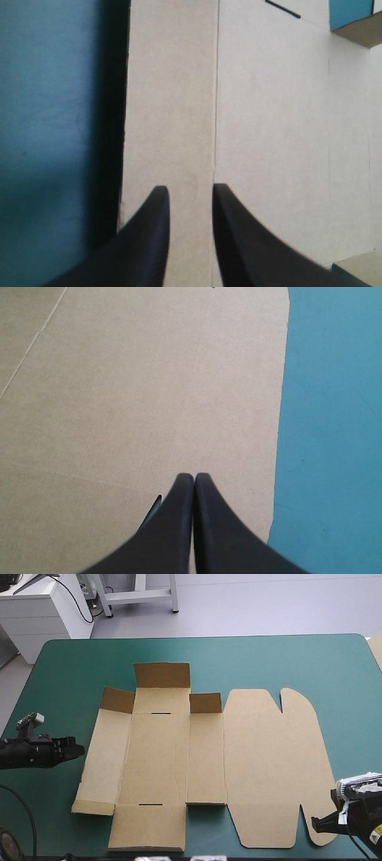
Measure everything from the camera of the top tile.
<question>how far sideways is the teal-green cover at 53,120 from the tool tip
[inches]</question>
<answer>My estimate is 3.3 inches to the left.</answer>
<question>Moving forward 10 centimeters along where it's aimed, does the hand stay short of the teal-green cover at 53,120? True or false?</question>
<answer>false</answer>
